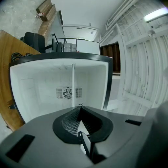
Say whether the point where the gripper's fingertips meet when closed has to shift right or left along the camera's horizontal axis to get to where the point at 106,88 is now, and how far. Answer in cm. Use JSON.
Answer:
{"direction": "right", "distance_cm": 8.2}

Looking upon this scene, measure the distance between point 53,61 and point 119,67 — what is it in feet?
6.804

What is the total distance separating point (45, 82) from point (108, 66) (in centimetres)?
37.7

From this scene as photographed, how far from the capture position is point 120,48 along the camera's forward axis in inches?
49.14

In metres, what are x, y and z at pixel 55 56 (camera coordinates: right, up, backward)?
(-0.079, 0.076, -0.115)

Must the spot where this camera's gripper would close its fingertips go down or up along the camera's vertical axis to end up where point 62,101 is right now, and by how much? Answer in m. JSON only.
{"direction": "down", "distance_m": 0.079}

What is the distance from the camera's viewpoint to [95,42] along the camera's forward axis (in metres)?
1.472

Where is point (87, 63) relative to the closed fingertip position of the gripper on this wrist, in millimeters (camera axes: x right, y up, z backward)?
(10, 120, -47)

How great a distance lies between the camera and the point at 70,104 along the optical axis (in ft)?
1.174

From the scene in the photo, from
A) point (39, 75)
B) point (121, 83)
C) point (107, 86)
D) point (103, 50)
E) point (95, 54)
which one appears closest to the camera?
point (95, 54)

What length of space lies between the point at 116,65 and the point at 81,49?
138.2cm

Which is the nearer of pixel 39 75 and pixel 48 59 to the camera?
pixel 48 59

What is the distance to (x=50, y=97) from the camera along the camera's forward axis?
12.43 inches

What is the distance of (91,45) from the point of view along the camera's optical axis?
1.458 m

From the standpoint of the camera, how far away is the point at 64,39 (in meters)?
1.338

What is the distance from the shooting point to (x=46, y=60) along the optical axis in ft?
0.370

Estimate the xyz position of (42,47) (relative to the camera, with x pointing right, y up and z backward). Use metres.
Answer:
(-0.740, 0.667, -0.594)

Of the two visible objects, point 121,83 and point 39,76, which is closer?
point 39,76

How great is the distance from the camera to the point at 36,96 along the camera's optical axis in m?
0.267

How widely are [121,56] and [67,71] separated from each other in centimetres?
187.1

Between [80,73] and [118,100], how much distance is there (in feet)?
6.040

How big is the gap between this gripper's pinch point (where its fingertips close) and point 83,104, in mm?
293

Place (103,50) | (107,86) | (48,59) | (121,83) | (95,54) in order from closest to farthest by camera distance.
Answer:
(48,59) → (95,54) → (107,86) → (121,83) → (103,50)

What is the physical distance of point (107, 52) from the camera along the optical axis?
5.883ft

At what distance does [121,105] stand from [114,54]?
75.27 inches

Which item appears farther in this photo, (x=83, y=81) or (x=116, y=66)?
(x=116, y=66)

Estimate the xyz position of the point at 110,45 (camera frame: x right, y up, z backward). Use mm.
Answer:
(1105, 1574, -1629)
